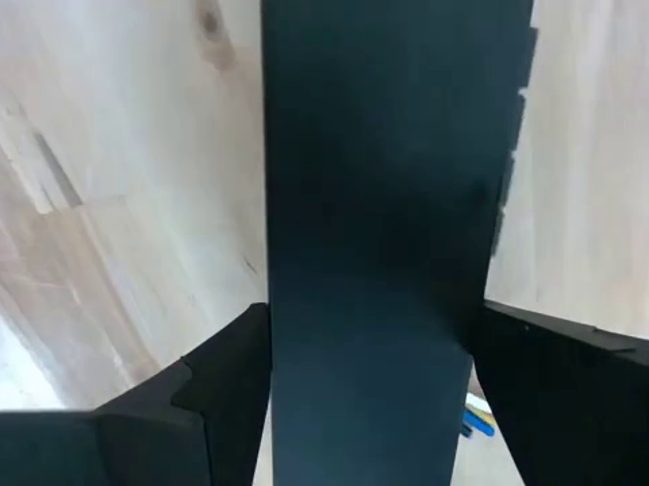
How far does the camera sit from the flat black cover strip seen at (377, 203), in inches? 3.6 inches.
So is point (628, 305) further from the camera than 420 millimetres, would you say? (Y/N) N.
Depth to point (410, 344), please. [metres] 0.103 metres.
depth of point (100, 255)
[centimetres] 16.9 centimetres.
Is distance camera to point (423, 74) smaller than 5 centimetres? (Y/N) N.
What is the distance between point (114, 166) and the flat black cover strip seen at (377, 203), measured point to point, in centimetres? 10.7 centimetres.
